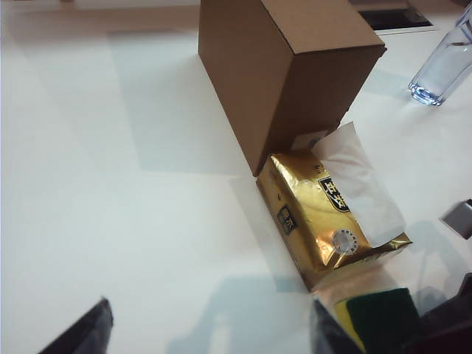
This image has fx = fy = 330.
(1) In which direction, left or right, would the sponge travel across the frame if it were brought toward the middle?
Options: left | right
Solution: left
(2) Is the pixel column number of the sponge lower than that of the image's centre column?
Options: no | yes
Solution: no
